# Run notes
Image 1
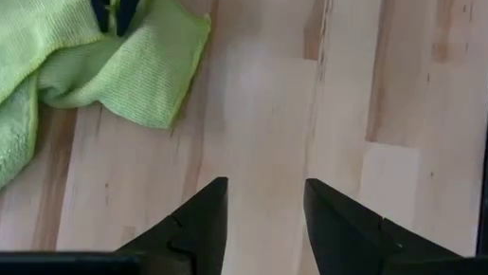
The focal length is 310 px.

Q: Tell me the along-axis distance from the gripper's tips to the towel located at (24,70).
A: Approximately 12.6 centimetres.
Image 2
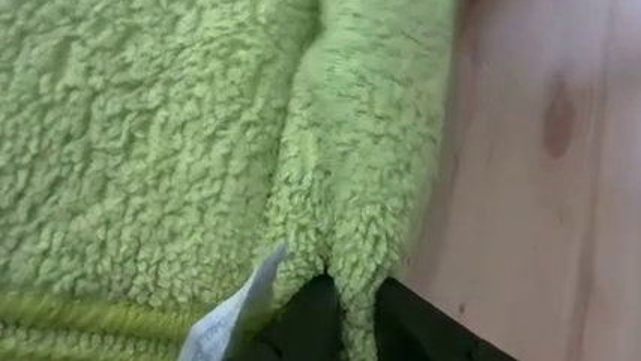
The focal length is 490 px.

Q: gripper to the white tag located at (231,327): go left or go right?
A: Left.
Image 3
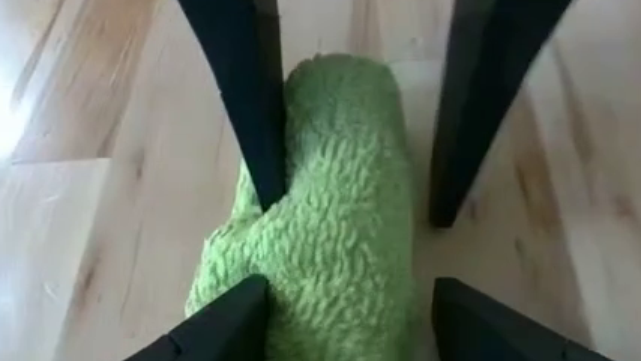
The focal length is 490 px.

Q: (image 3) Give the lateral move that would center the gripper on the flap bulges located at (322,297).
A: Left: 0.9 centimetres.
